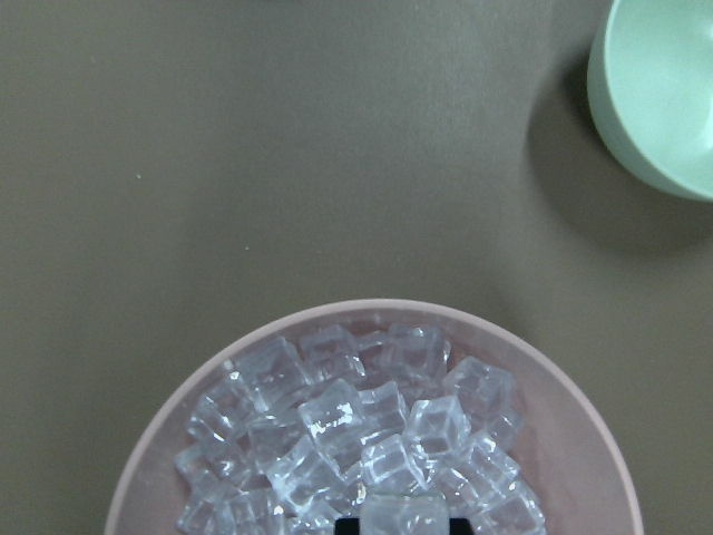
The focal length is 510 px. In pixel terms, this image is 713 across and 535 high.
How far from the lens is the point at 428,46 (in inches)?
11.56

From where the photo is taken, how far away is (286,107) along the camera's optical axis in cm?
28.7

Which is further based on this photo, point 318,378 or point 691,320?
point 691,320

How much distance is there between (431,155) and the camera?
291 mm

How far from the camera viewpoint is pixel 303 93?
0.29 meters

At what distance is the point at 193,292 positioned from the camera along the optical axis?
280 millimetres

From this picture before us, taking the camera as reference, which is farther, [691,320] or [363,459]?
[691,320]

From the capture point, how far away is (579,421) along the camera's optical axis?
0.666ft

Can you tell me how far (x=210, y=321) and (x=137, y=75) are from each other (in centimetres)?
14.1

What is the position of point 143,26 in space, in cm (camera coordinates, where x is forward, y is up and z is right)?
(28.4, 13.2, -11.8)

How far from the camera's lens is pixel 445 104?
0.961ft

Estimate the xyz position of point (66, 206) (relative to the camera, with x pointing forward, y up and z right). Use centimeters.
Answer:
(27.8, 3.2, -15.7)

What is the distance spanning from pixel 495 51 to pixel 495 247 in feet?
0.37

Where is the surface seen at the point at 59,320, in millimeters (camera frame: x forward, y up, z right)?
(275, -29, -160)

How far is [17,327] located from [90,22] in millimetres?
170

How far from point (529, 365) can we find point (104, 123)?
0.819 ft

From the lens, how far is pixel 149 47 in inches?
11.17

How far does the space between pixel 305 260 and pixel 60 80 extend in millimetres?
165

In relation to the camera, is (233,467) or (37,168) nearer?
(233,467)

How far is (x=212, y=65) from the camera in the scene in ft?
0.94

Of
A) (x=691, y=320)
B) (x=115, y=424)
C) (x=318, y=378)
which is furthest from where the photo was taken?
(x=691, y=320)

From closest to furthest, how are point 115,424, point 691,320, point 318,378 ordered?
1. point 318,378
2. point 115,424
3. point 691,320

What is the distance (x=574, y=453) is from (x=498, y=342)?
0.06m
